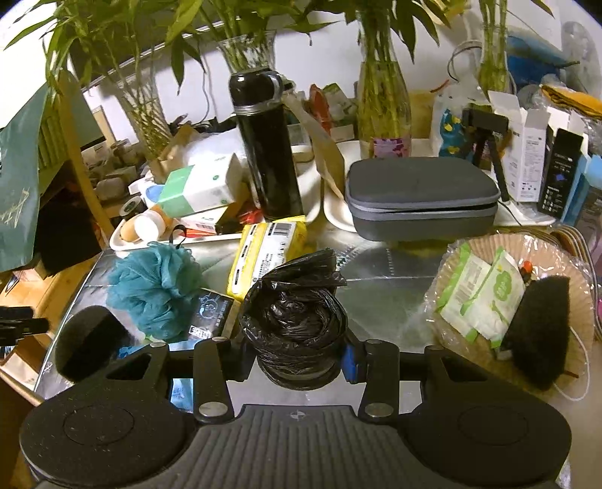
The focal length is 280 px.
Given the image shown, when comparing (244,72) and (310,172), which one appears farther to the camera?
(310,172)

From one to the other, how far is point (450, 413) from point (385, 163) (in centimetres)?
39.4

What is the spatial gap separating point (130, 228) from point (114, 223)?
45.1 cm

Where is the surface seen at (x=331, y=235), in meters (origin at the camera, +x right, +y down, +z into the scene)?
(0.051, -0.038, 0.406)

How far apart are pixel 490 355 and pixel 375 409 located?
0.858ft

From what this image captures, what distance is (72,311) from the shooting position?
0.397 m

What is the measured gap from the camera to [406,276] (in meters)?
0.335

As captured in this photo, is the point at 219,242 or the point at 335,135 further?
the point at 335,135

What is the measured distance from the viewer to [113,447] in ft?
0.123

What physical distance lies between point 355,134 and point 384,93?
1.074ft

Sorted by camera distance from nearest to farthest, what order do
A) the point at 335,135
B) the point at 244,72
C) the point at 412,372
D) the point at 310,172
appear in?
the point at 412,372
the point at 244,72
the point at 310,172
the point at 335,135

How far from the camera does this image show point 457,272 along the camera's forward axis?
282 mm

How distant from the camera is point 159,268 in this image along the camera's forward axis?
303 mm

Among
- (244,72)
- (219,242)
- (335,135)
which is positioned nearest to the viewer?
(244,72)

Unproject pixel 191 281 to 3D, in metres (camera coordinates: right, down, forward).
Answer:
(-0.126, 0.024, 0.323)

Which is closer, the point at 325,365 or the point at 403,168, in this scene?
the point at 325,365

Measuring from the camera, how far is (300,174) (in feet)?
1.795

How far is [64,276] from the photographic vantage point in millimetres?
547

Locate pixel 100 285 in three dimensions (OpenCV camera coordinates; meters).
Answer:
(-0.362, 0.044, 0.431)

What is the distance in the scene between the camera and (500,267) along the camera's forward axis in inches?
10.12

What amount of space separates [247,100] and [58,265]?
2.098 feet

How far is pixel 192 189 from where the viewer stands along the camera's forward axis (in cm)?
41.0

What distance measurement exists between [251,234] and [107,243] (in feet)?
2.011
